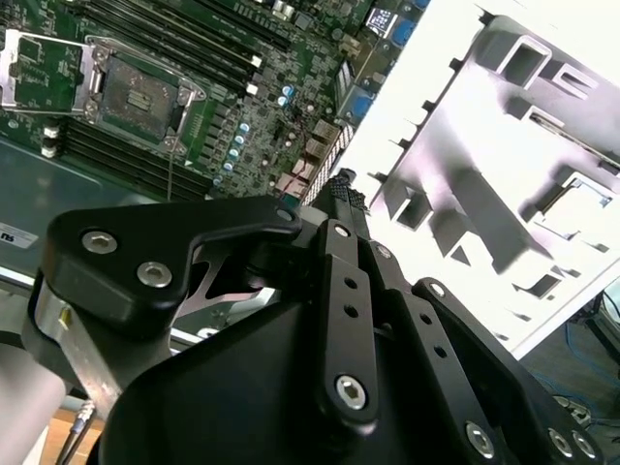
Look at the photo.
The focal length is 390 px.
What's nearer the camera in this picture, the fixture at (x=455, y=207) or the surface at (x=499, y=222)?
the surface at (x=499, y=222)
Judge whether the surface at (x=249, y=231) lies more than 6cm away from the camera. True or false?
true
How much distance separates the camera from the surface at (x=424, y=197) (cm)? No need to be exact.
37cm
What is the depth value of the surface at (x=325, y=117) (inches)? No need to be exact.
13in
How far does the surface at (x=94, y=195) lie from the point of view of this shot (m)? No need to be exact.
0.35m
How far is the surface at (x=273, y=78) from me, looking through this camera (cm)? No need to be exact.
32cm
